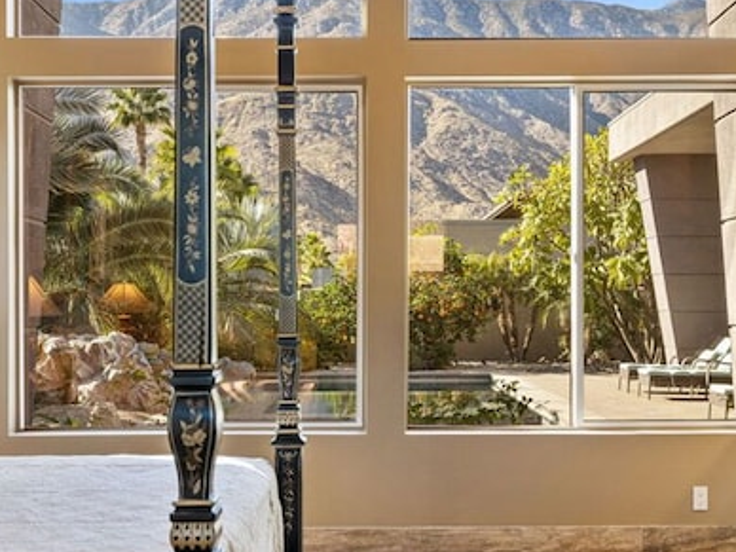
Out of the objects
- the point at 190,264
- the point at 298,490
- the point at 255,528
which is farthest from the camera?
the point at 298,490

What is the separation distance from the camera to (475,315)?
4.74 m

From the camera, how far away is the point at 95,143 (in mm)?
4754

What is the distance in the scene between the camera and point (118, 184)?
4.74 meters

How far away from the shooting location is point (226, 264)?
15.5 ft

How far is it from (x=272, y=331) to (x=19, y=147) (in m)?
1.68

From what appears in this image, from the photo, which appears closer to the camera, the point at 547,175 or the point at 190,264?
the point at 190,264

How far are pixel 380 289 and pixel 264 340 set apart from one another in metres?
0.70

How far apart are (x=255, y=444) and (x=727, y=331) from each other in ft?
8.67

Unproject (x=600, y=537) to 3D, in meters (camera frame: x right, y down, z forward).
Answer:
(1.23, 1.38, 4.51)

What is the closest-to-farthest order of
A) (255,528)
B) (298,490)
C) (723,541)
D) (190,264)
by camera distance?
(190,264) < (255,528) < (298,490) < (723,541)

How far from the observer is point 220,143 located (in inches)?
189

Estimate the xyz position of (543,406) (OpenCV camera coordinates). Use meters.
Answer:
(0.97, 0.72, 4.75)

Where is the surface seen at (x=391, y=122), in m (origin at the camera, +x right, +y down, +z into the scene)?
(0.13, -0.81, 4.62)

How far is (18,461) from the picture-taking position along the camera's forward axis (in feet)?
9.86

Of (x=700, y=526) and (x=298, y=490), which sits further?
(x=700, y=526)

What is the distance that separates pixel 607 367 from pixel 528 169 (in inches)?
46.2

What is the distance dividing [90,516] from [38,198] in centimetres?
294

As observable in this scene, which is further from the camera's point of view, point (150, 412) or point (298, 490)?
point (150, 412)

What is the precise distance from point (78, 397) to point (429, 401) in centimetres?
192

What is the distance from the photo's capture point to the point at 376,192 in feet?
15.1

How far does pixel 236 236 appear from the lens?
4742mm

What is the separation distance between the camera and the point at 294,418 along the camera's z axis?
11.0ft
